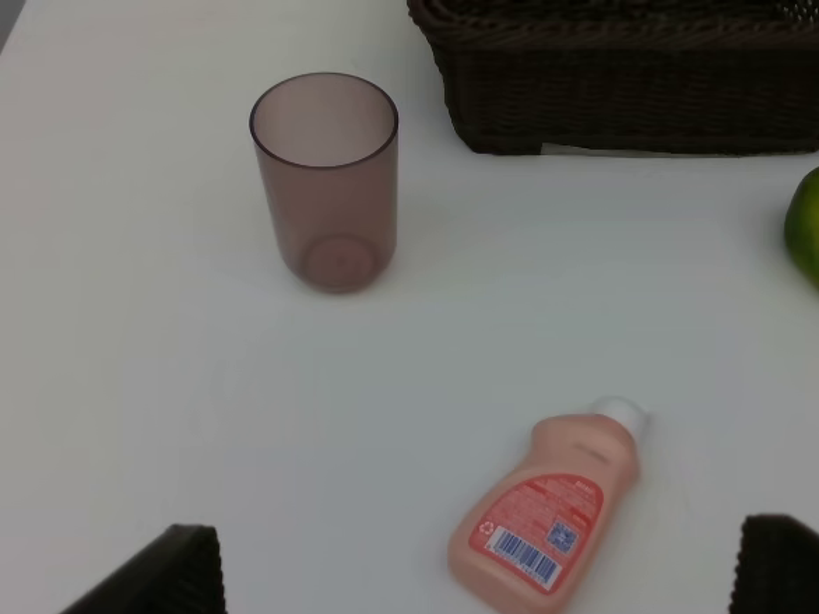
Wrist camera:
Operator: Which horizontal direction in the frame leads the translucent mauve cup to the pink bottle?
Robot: Right
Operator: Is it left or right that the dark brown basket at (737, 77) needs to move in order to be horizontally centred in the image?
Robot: Left
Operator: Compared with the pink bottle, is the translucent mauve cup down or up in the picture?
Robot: Up
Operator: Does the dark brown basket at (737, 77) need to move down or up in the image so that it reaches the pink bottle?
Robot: Down
